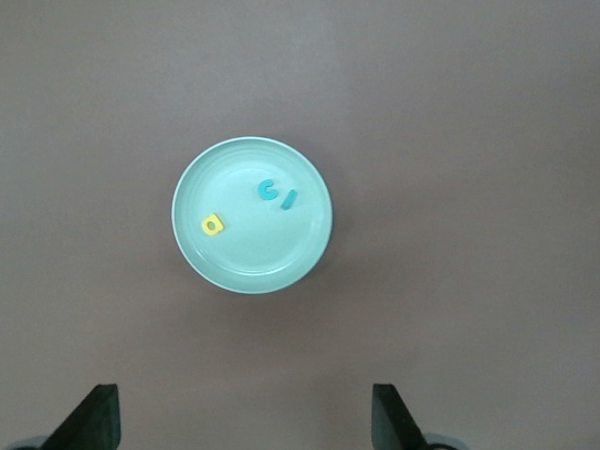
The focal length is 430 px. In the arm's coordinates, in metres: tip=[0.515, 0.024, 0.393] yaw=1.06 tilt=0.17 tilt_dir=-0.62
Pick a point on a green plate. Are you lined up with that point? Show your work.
Green plate: at (252, 205)
Where the gripper would land: (271, 201)
Error right in the picture ≈ -0.024 m
Error up in the picture ≈ -0.003 m
Picture right, in the arm's axes = (cos(yaw), sin(yaw)) = (cos(1.06), sin(1.06)) = (0.489, 0.872)
Picture up, in the arm's axes = (-sin(yaw), cos(yaw)) = (-0.872, 0.489)
Move = error right × picture right + error up × picture up = -0.024 × (0.489, 0.872) + (-0.003) × (-0.872, 0.489) = (-0.009, -0.022) m
Goal = tip + move = (0.515, 0.024) + (-0.009, -0.022) = (0.506, 0.002) m
Length of the move = √((-0.009)² + (-0.022)²) = 0.024 m
Lined up (within 0.02 m)? 0.024 ≥ 0.02, so no
